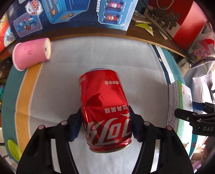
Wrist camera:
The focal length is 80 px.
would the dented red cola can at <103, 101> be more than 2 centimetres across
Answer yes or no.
yes
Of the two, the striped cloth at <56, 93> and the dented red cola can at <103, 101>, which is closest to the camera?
The striped cloth at <56, 93> and the dented red cola can at <103, 101> differ in depth, and the closer of them is the dented red cola can.
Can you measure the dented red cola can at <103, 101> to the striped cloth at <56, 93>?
As the crow flies, the dented red cola can at <103, 101> to the striped cloth at <56, 93> is 0.10 metres.
